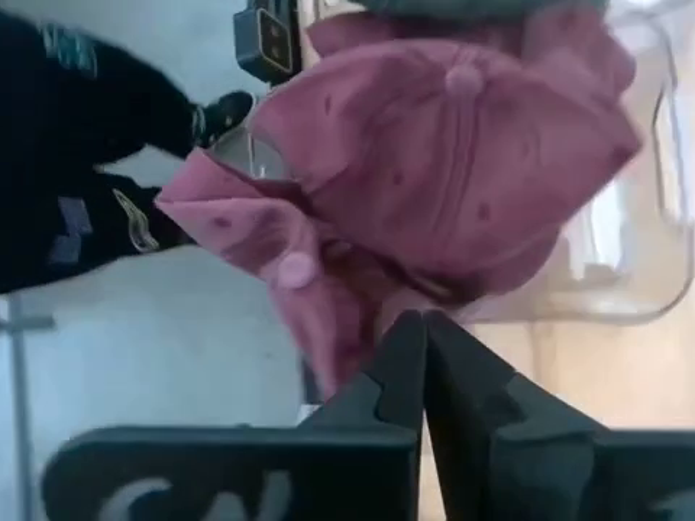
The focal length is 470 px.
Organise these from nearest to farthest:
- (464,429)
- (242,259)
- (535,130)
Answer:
(464,429), (535,130), (242,259)

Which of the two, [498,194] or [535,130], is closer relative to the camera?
[535,130]

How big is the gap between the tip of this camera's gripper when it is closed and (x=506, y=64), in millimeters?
137

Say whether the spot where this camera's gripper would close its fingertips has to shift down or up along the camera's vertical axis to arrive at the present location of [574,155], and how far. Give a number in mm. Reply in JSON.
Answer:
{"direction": "up", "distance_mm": 60}

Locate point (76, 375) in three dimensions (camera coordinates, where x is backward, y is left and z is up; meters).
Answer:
(-1.736, 0.964, -0.411)

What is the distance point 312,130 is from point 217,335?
1345mm

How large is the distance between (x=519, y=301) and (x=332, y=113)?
0.21 meters

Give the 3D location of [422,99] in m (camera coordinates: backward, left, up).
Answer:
(-0.225, -0.037, 0.078)

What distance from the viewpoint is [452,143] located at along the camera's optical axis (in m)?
0.23

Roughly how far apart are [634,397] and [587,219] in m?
0.13

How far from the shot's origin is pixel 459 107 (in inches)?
8.54

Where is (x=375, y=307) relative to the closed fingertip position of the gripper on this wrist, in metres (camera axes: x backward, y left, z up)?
(-0.170, 0.001, -0.010)

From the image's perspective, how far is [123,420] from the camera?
164.7 centimetres

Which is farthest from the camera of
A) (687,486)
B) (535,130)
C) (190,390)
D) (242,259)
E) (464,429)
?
(190,390)

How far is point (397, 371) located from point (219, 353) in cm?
150.8

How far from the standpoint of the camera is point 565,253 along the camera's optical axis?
339 millimetres

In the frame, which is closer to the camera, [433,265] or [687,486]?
[687,486]

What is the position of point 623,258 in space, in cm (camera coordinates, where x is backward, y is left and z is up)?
(-32.3, -19.9, 0.2)

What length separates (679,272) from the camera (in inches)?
12.16

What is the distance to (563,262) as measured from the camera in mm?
339

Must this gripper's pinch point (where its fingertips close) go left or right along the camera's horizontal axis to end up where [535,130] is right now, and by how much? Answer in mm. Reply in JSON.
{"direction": "right", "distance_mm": 61}

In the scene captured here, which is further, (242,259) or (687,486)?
(242,259)

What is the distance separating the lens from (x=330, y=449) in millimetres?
34

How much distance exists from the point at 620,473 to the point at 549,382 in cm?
34.5

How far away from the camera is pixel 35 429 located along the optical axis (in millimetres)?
1818

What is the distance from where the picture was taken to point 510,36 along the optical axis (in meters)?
0.24

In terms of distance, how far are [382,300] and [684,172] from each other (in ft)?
0.76
